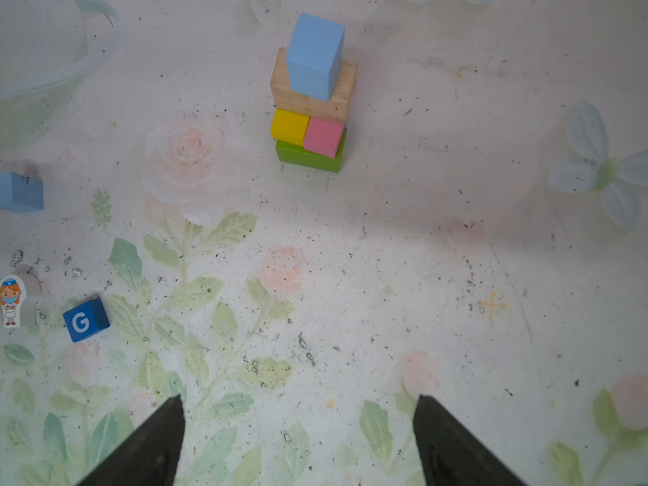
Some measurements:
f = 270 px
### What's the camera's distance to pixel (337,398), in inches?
Roughly 10.1 inches.

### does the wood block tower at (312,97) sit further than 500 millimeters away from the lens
Nope

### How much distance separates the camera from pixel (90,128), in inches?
Roughly 10.8 inches from the viewpoint.

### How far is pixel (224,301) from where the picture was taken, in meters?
Pixel (224,301) sits about 0.261 meters away.

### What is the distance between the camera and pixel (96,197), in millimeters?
Looks like 269 millimeters.

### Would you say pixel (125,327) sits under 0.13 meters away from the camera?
Nope

